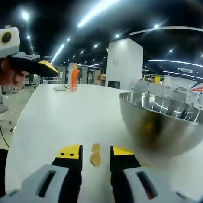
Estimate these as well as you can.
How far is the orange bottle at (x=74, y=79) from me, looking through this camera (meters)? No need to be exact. 0.72 meters
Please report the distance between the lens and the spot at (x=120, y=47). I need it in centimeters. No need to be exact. 287 centimeters
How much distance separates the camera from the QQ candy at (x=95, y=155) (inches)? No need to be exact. 5 inches
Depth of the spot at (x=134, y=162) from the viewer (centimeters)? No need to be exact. 7 centimeters
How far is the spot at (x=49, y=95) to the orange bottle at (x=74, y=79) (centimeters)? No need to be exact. 27 centimeters
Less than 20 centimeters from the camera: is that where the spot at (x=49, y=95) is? no
